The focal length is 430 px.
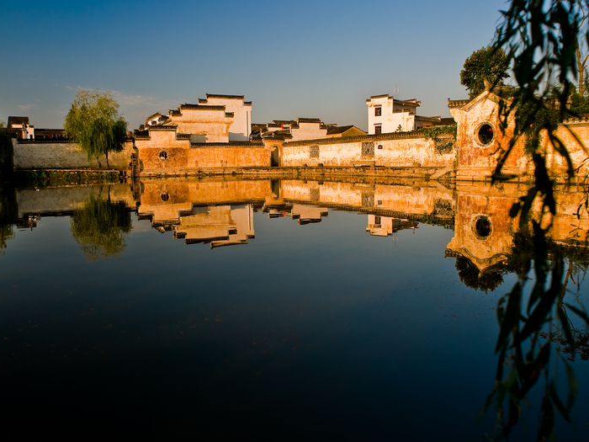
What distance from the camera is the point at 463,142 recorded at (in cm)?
2023

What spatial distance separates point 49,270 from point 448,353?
5.28 m

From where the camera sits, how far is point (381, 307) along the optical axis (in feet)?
15.1

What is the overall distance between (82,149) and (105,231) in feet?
74.7

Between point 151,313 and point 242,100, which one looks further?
point 242,100

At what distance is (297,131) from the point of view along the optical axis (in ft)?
121

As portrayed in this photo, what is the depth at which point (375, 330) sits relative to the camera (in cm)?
402

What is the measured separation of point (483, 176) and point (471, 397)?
1830 cm

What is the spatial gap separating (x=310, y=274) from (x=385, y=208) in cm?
725

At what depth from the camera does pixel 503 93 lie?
2328mm

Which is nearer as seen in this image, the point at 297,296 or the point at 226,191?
the point at 297,296

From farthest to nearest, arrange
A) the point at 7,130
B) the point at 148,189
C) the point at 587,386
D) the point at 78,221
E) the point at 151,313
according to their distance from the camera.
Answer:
the point at 7,130
the point at 148,189
the point at 78,221
the point at 151,313
the point at 587,386

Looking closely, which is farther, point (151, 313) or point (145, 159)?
point (145, 159)

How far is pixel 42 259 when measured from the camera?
21.6ft

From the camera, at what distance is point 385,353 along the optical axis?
3573 mm

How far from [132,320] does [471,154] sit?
18727mm

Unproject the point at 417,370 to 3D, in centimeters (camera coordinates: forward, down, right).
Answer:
(331, 112, 92)

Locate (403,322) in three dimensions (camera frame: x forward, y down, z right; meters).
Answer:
(4.23, 0.97, 1.04)

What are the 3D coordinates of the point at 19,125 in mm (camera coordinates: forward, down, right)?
(43524, -9981, -28822)

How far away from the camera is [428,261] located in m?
6.70

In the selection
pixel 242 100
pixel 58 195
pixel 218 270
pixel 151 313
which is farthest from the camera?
pixel 242 100

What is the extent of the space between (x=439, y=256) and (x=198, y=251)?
12.9 feet

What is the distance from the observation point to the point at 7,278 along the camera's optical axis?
5.57 metres
